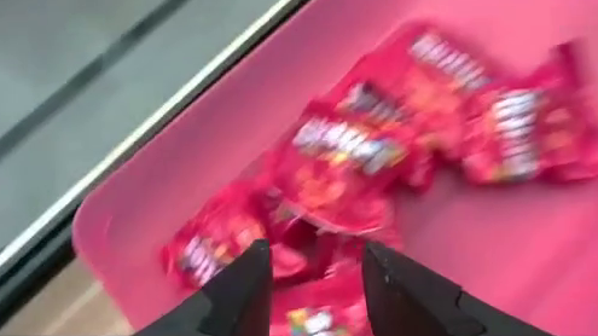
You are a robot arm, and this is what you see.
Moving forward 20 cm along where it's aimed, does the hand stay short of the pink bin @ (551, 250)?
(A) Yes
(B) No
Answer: B
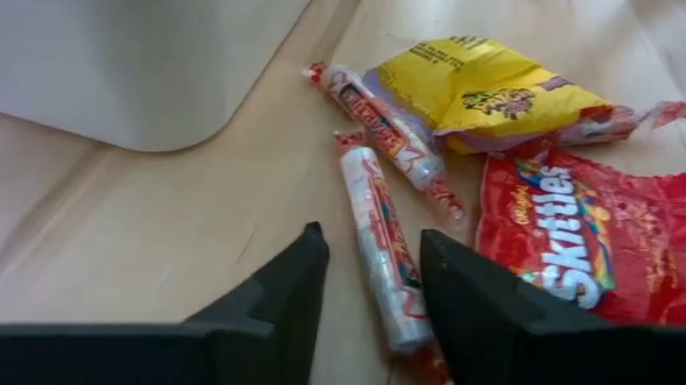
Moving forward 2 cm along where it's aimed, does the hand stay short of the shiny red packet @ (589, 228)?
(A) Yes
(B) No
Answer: B
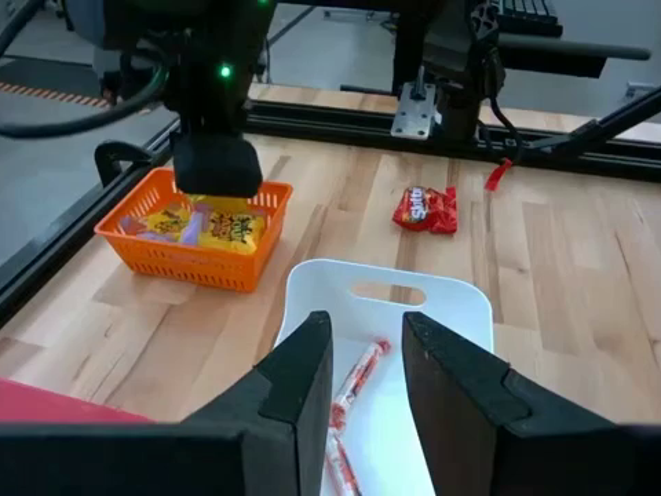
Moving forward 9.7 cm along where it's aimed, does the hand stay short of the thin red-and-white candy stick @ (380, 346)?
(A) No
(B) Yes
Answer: B
